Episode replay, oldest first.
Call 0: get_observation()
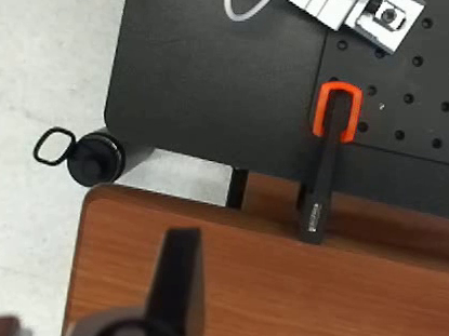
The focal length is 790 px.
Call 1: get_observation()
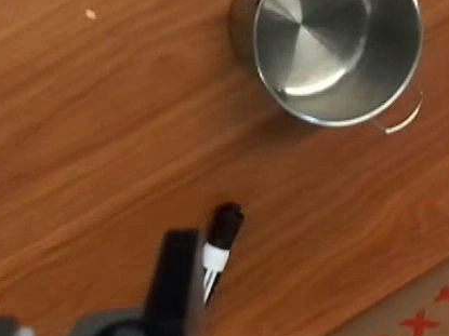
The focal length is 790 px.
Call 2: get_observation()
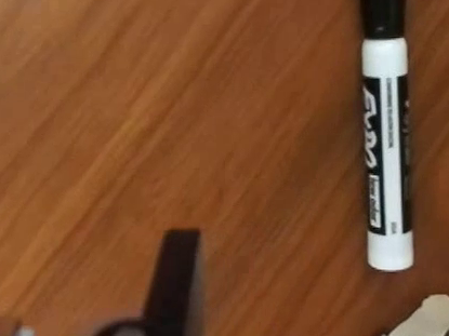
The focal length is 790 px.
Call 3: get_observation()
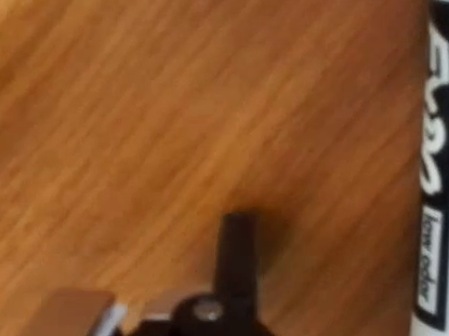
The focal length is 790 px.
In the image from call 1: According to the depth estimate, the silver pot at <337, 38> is 46.0cm from the camera.
